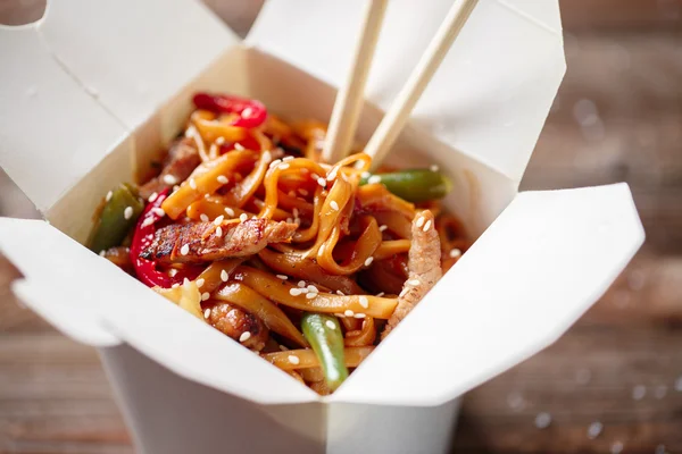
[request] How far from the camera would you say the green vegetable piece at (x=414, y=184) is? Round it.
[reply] approx. 34 centimetres
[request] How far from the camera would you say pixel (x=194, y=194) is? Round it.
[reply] approx. 32 centimetres
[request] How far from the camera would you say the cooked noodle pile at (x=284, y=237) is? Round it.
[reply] approx. 30 centimetres
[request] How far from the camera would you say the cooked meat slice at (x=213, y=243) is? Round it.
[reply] approx. 30 centimetres
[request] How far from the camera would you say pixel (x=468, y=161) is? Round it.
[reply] approx. 33 centimetres
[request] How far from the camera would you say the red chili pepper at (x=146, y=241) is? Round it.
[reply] approx. 32 centimetres
